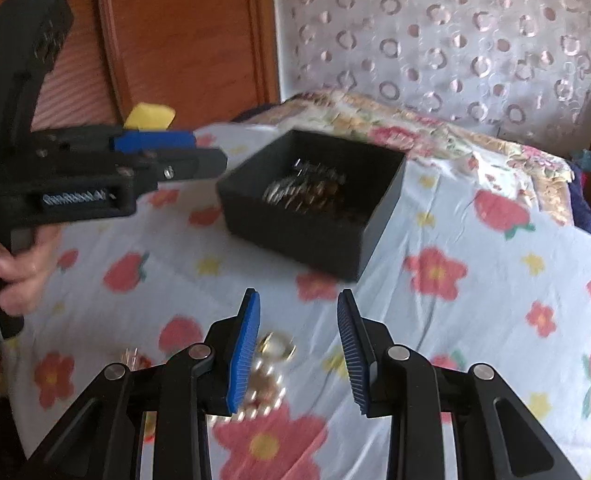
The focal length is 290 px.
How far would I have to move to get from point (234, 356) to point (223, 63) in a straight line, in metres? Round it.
1.21m
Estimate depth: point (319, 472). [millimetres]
119mm
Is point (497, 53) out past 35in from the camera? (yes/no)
yes
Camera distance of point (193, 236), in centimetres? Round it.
26cm
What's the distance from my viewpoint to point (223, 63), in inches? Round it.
39in
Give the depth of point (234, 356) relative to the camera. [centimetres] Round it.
8cm
